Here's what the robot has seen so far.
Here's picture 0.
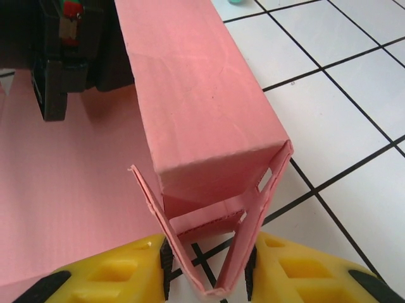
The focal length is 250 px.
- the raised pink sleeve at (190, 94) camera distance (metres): 0.076
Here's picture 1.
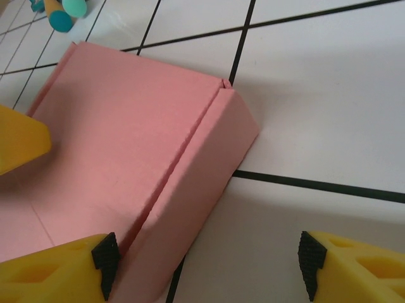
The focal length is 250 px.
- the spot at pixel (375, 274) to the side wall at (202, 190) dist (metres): 0.068
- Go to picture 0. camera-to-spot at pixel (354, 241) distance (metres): 0.176
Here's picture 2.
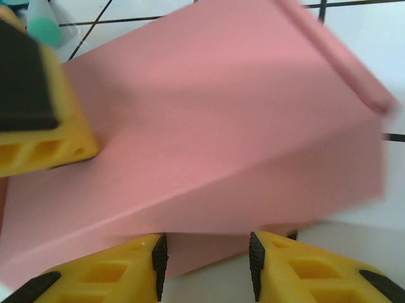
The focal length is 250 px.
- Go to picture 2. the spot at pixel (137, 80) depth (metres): 0.111
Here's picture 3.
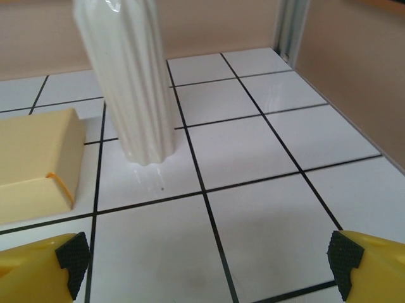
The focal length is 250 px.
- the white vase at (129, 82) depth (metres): 0.191
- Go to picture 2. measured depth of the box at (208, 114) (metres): 0.091
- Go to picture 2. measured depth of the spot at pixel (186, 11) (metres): 0.126
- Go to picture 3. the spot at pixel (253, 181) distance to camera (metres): 0.243
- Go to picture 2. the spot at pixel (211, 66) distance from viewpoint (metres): 0.103
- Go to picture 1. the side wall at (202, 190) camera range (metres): 0.113
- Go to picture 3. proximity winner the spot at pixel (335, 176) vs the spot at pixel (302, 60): spot at pixel (335, 176)
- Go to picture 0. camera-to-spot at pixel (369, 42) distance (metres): 0.292
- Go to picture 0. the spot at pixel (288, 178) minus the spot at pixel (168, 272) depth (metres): 0.106
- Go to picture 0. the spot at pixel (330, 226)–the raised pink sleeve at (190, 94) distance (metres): 0.158
